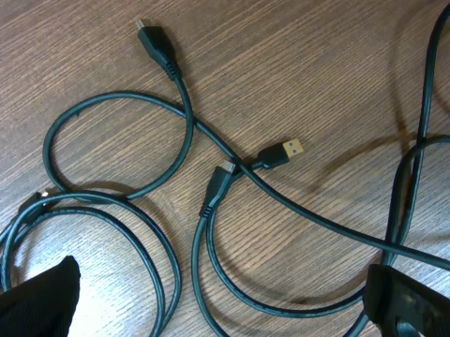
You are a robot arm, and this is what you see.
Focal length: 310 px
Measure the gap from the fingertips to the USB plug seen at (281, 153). It measures 14.2 centimetres.
